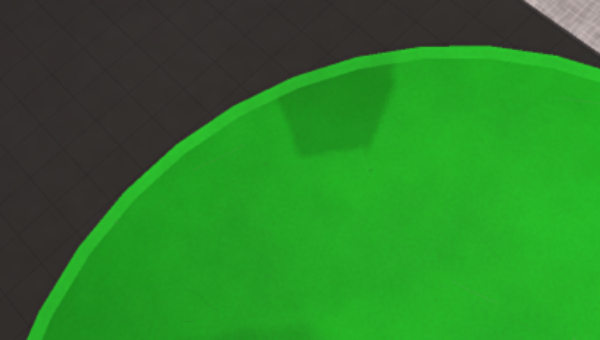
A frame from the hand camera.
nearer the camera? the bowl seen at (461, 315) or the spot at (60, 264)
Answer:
bowl seen at (461, 315)
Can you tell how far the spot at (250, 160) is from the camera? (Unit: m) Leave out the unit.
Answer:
0.174
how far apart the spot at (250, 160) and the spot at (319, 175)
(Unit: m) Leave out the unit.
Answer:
0.016
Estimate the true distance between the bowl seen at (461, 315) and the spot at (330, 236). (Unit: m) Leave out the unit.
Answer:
0.035
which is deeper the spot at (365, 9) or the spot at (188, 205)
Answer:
spot at (365, 9)
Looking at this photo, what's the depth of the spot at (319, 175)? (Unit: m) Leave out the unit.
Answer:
0.178
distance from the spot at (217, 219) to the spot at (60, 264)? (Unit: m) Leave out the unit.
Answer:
0.054
